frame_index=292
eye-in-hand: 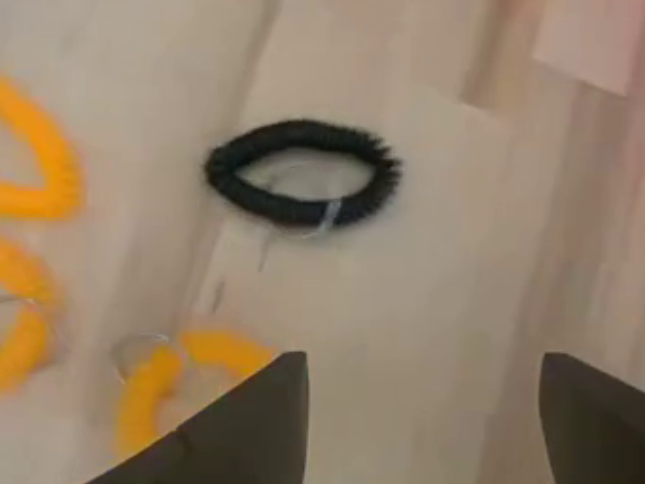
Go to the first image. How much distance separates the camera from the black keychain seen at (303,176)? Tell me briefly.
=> Somewhere near 0.208 m.
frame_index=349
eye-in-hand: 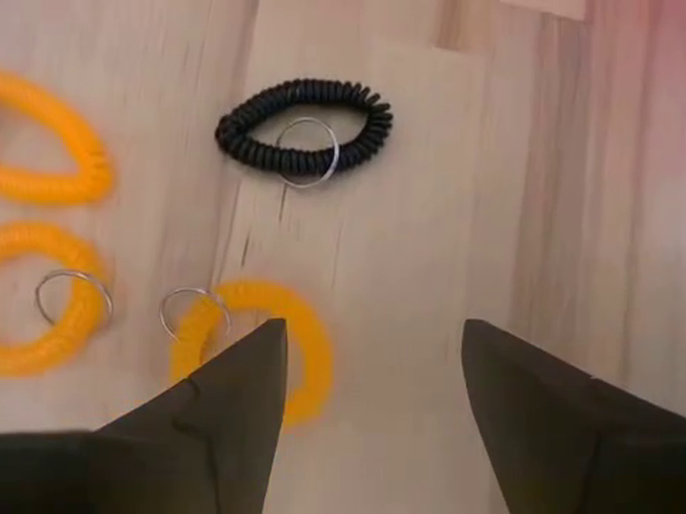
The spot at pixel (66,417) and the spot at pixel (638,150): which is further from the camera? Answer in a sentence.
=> The spot at pixel (638,150), it's more distant.
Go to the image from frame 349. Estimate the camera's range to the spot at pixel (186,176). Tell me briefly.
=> About 0.165 m.
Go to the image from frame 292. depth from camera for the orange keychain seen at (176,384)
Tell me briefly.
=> 0.194 m from the camera.
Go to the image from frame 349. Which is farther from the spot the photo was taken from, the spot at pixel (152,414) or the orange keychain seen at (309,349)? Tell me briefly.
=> Looks like the orange keychain seen at (309,349).
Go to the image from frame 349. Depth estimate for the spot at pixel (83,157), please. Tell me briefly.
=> 0.157 m.
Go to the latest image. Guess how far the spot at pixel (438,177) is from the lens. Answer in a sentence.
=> The camera is 0.179 m from the spot at pixel (438,177).
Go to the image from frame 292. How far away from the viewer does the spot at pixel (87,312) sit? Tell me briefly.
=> Estimated at 0.194 m.
